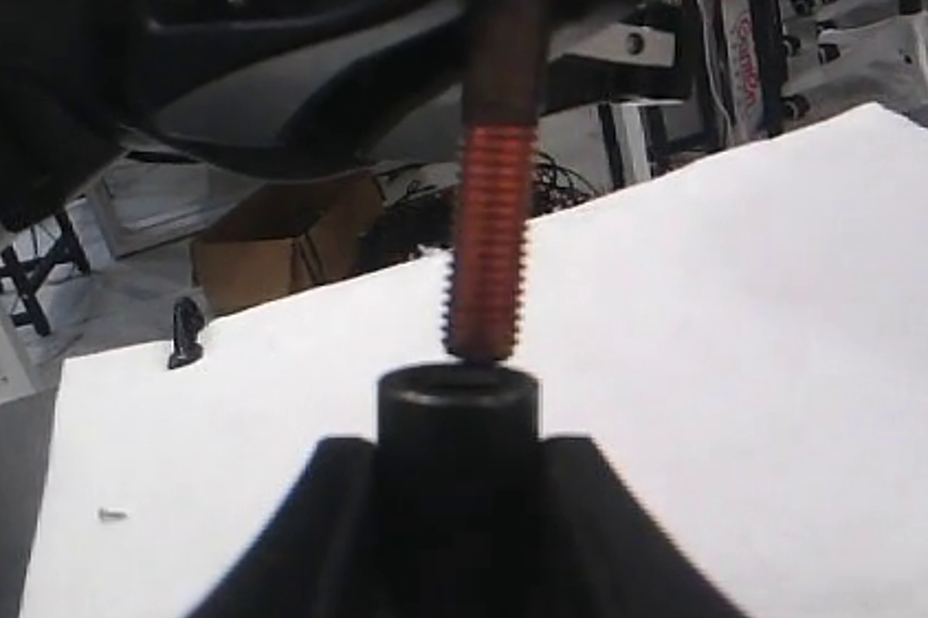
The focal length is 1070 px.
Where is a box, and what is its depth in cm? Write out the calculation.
Pixel: (291, 240)
Edge pixels: (195, 267), (382, 209)
Span in pixels = √((382 - 195)² + (267 - 209)²) = 196 px
Physical span ≈ 40.0 cm
Distance = focal length × physical span / span in pixels = 1070 × 40.0 / 196 = 218.4 cm
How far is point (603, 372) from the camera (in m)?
0.558
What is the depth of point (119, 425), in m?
0.636
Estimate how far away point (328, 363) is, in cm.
63.7
